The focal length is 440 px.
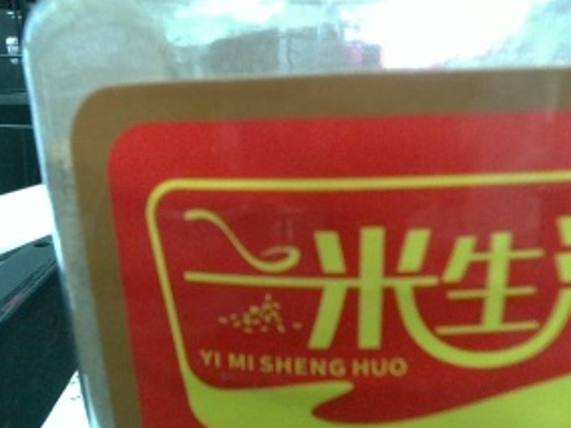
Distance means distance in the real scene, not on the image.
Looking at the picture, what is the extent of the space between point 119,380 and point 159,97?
26mm

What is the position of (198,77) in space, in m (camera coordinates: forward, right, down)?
(0.031, -0.006, -0.010)

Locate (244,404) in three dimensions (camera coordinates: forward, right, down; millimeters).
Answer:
(38, -4, 17)

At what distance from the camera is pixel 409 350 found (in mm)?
35

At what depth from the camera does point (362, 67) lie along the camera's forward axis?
0.03 metres

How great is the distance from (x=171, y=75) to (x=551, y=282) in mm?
33

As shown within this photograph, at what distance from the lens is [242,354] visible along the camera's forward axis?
3.6cm

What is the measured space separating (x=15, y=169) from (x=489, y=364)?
2.09 meters

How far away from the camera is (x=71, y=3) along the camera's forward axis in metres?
0.03

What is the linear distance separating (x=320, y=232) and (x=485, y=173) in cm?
1.2

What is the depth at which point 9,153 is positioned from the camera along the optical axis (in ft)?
5.66

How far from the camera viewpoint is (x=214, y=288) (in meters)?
0.04

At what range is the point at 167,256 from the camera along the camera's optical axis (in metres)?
0.04

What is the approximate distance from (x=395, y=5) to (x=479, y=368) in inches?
1.12

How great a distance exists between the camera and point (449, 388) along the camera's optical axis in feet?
0.12

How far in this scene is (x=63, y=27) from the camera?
34 mm

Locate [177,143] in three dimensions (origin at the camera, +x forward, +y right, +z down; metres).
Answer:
(0.032, -0.008, -0.005)
